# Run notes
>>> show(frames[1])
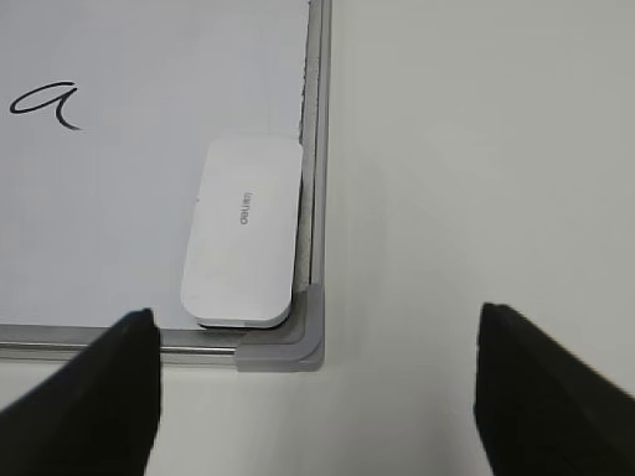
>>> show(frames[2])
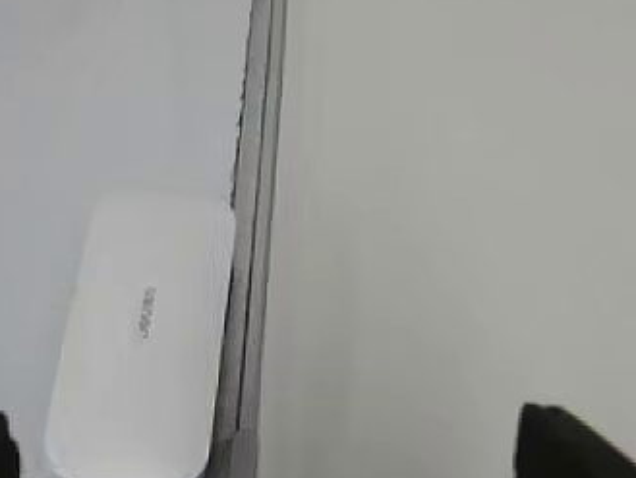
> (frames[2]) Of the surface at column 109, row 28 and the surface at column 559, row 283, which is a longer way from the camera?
surface at column 109, row 28
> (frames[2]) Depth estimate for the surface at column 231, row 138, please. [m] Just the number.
0.450
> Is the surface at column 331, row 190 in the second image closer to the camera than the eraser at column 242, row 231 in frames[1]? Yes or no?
No.
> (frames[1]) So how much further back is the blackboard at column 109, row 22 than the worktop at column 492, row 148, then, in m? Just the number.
0.080
